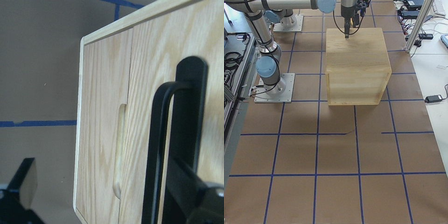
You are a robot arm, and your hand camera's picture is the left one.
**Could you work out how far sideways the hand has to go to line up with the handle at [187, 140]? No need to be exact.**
right by 0.07 metres

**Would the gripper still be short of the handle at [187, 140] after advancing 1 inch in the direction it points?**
no

